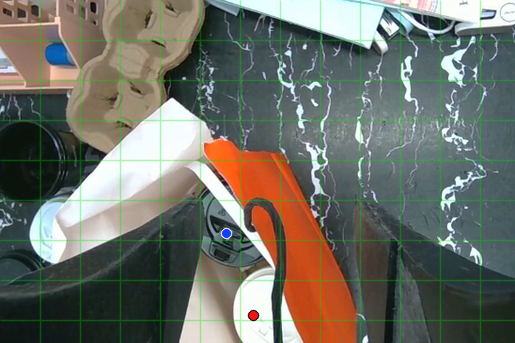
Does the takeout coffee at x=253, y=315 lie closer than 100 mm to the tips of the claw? no
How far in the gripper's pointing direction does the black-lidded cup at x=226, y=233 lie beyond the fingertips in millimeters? 113 mm
